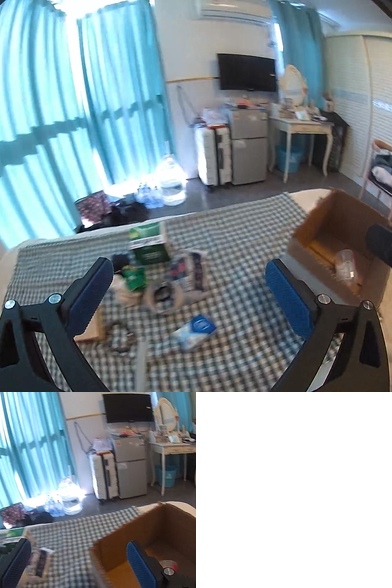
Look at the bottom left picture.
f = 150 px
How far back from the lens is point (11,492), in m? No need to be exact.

1.78 m

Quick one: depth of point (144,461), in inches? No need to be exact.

69 in

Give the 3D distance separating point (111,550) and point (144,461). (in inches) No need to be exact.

63 in

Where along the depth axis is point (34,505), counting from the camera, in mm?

1933 mm

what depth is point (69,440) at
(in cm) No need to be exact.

190 cm

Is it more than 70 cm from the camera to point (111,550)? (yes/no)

no

